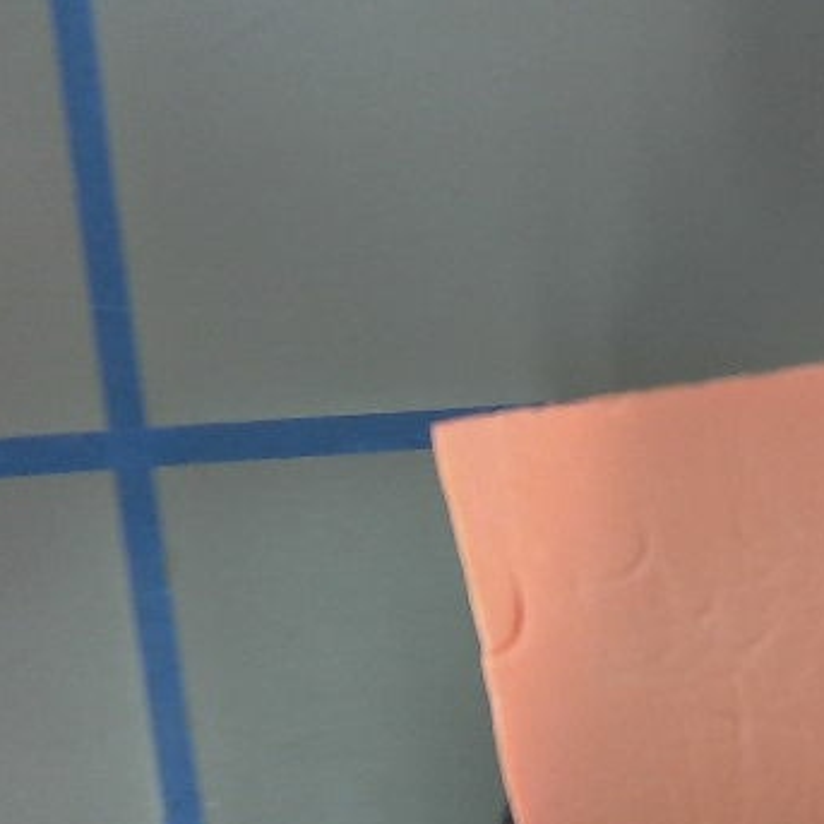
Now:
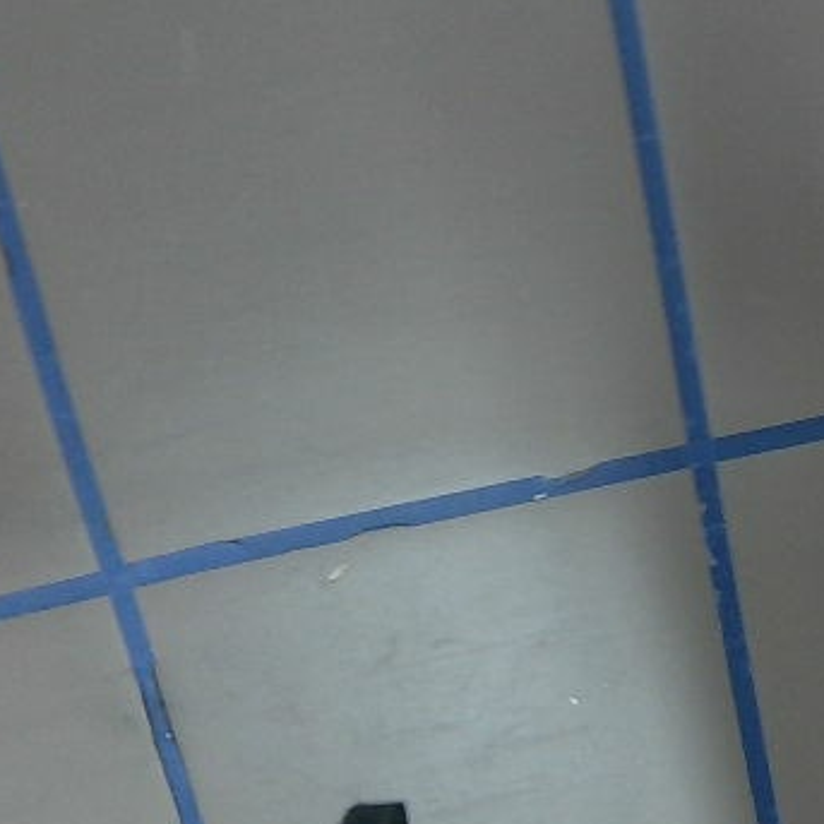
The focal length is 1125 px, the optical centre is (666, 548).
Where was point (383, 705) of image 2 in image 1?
out of view
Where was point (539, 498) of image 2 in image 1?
out of view
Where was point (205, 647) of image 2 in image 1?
out of view
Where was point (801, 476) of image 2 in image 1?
out of view
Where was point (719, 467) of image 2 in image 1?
out of view
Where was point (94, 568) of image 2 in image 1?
out of view
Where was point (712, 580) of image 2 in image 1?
out of view
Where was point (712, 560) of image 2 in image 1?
out of view
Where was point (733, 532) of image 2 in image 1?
out of view
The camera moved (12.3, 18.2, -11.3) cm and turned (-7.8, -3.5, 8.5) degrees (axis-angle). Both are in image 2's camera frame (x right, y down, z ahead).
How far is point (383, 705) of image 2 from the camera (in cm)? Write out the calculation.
Same point in image 1: out of view, so can't triangulate
Estimated depth ≈ 46.8 cm
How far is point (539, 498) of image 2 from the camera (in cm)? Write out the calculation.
Same point in image 1: out of view, so can't triangulate
Estimated depth ≈ 45.1 cm
